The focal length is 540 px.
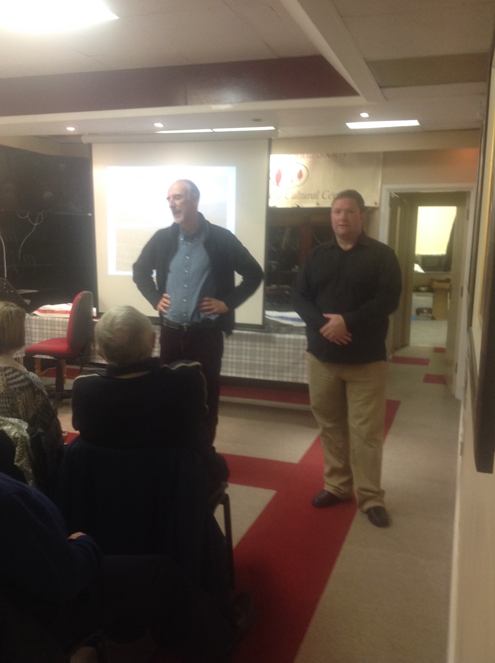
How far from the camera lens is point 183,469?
1.46m

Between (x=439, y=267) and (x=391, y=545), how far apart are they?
9.16 metres

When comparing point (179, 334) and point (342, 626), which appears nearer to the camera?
point (342, 626)

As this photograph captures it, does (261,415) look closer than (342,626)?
No

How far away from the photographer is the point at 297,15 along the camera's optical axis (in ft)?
6.82

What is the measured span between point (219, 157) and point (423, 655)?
144 inches

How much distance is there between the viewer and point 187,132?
4230mm

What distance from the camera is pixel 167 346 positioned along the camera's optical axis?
2904mm

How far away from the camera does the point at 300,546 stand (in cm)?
235

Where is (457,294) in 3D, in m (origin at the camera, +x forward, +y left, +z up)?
(5.16, -2.02, 0.35)

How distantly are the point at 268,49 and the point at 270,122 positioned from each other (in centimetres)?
65

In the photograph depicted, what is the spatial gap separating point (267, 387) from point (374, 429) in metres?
2.59

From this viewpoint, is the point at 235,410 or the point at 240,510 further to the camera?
the point at 235,410

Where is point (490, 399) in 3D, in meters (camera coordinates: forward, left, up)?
(0.53, -0.24, -0.07)

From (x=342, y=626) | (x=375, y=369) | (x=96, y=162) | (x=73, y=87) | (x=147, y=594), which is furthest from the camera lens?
(x=96, y=162)

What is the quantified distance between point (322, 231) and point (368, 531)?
392 cm

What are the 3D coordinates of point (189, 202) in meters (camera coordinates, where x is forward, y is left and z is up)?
(2.79, 0.30, 0.67)

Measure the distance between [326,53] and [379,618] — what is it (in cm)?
255

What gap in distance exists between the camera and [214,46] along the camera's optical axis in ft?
10.3

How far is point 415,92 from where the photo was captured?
3.07 meters

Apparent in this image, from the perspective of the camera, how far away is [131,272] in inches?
185

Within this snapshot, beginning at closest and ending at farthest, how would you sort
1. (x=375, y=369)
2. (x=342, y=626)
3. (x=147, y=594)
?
(x=147, y=594) → (x=342, y=626) → (x=375, y=369)

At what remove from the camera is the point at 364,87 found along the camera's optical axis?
2.92 m
